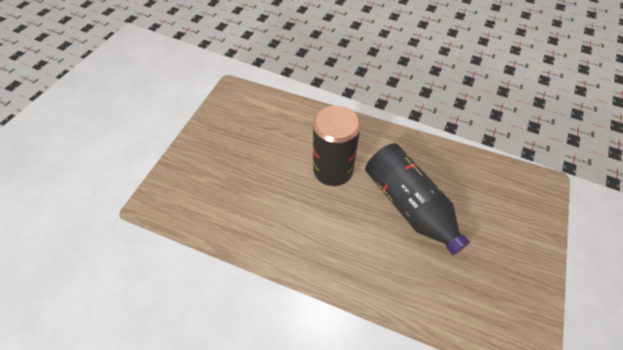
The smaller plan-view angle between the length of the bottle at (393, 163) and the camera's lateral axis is 58 degrees.
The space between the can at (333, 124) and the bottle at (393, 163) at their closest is 0.017 metres.
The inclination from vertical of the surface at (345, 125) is 90 degrees.
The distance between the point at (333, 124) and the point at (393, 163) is 0.109 metres.
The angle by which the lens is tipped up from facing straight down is 33 degrees.
